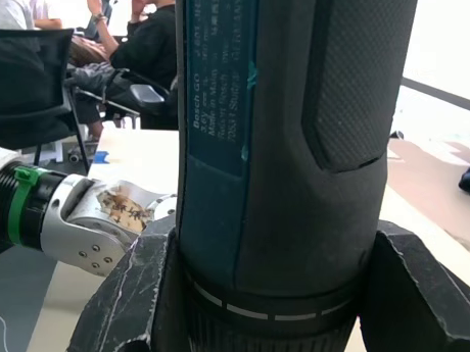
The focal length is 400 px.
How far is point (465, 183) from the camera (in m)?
0.558
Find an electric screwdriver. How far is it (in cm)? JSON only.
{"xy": [286, 126], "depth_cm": 5.7}
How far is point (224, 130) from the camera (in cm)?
6.0
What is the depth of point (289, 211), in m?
0.062
